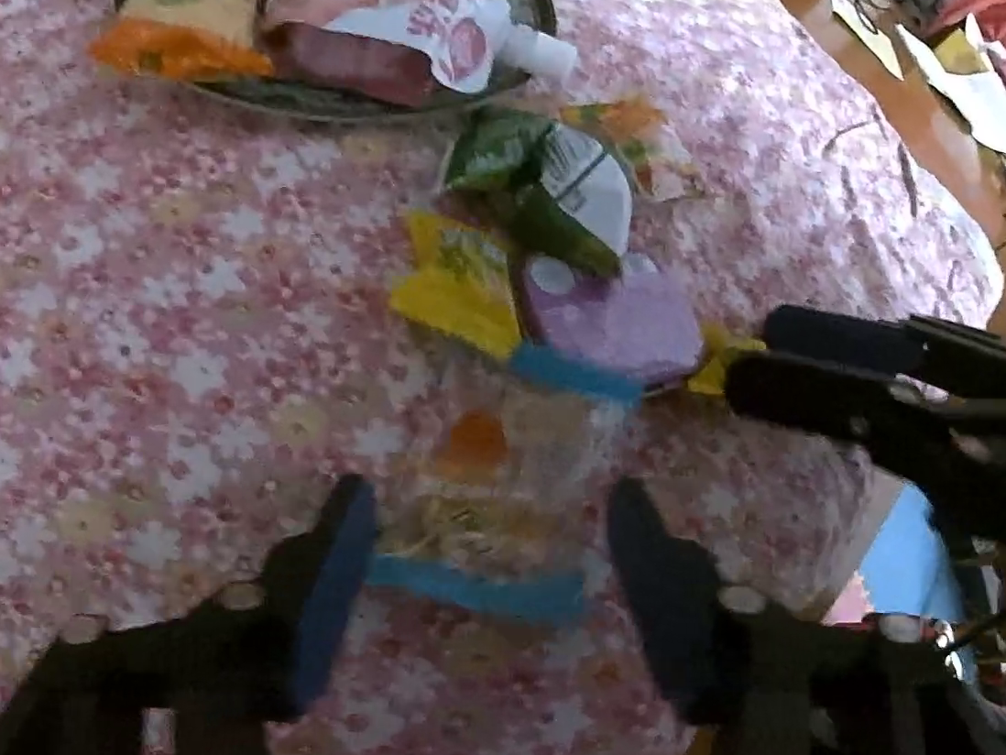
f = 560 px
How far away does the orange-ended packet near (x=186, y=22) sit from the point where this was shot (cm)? 11.3 cm
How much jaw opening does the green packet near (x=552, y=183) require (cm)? 3.6 cm
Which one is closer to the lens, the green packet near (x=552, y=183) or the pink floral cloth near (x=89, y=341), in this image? the pink floral cloth
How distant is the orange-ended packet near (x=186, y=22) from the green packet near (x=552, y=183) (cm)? 10.9 cm
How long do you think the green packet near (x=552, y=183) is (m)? 0.054 m
